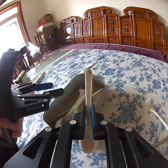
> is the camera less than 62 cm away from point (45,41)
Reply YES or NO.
NO
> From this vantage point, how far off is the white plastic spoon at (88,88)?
About 13.6 cm
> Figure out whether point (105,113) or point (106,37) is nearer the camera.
Point (105,113)
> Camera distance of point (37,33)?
About 139.1 cm
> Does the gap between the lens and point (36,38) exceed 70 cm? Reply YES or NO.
YES
